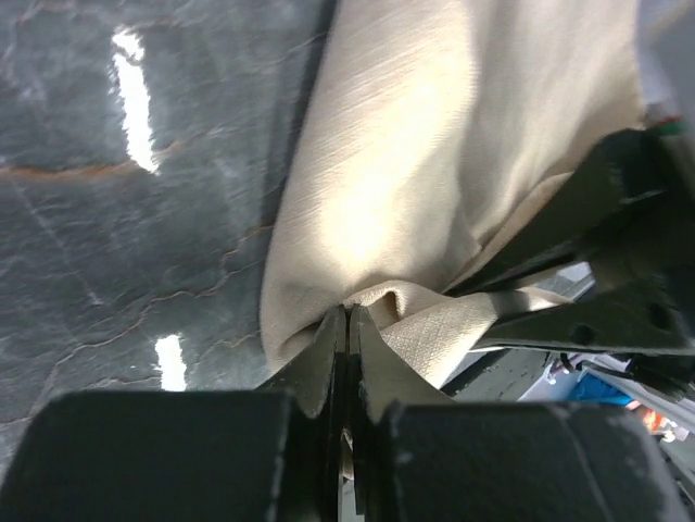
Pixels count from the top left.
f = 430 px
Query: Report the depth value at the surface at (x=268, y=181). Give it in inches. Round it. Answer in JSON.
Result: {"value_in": 5}
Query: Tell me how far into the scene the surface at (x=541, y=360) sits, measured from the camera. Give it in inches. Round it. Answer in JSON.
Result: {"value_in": 19}
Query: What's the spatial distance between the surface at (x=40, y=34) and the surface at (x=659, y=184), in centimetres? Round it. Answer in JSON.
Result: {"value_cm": 15}
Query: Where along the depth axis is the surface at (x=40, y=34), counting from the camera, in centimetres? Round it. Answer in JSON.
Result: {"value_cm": 7}
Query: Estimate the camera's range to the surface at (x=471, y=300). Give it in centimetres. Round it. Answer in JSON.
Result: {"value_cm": 18}
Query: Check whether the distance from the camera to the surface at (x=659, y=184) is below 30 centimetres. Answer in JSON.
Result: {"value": true}
